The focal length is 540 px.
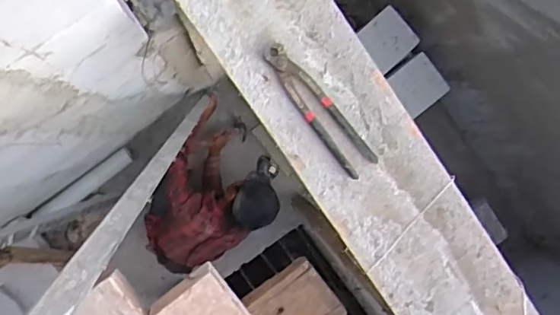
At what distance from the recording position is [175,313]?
80.4cm

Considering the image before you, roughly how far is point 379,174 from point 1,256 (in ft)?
5.55

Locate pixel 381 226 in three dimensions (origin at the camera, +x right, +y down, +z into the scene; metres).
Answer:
(0.148, 0.100, 0.784)

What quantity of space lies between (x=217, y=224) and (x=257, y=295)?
1280 millimetres

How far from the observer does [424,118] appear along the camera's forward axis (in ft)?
7.65

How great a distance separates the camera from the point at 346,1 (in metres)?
2.23

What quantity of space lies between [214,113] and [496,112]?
1.21m

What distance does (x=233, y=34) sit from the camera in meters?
0.75

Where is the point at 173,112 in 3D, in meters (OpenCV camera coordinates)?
(-0.483, -0.203, 2.450)

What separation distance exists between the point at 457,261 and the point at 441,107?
61.69 inches

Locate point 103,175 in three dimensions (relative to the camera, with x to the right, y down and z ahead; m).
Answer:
(-0.801, 0.081, 2.448)

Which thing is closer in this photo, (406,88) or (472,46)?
(472,46)

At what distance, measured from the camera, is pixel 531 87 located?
1.89 meters

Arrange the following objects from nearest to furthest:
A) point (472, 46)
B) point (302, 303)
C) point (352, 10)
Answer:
point (302, 303)
point (472, 46)
point (352, 10)

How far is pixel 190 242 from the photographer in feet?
7.10

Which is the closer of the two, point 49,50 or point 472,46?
point 49,50

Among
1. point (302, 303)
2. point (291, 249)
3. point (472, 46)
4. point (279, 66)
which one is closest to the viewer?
point (279, 66)

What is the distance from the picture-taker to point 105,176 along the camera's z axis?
8.062 ft

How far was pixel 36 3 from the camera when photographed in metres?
0.59

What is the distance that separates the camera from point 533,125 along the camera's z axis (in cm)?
202.5

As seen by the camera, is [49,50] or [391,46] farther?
[391,46]

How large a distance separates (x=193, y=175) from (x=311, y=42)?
1851mm

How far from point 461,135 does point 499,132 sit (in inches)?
6.56
